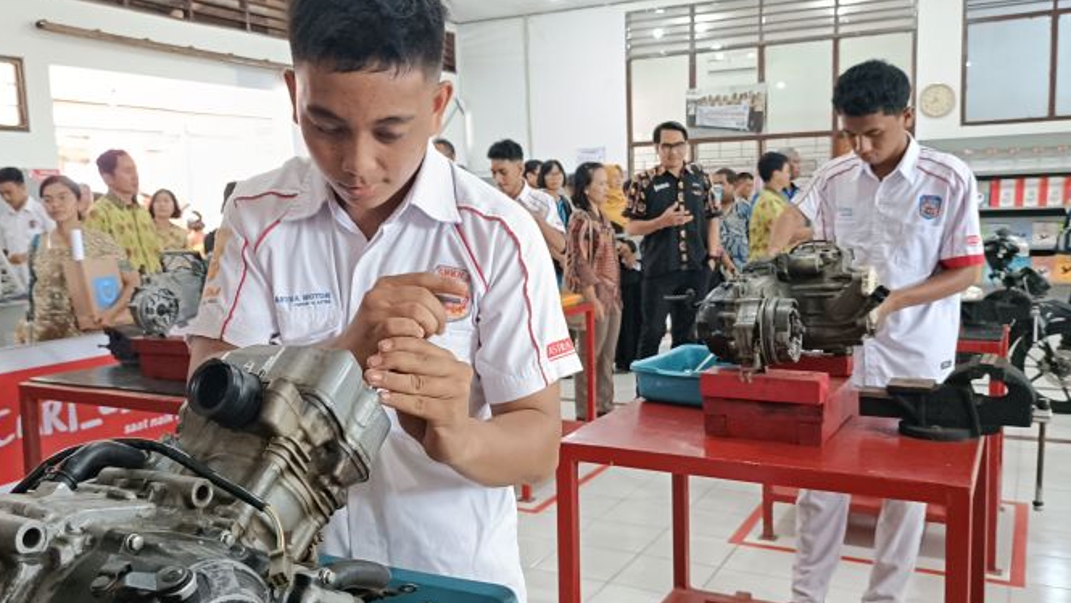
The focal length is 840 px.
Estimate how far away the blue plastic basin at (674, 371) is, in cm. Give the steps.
Endpoints: (632, 362), (718, 362)
Actual size ≈ 23.0 cm
Apparent size = 718 − 632 = 86 px
Depth = focal length × actual size / apparent size = 840 × 23.0 / 86 = 224.7 cm
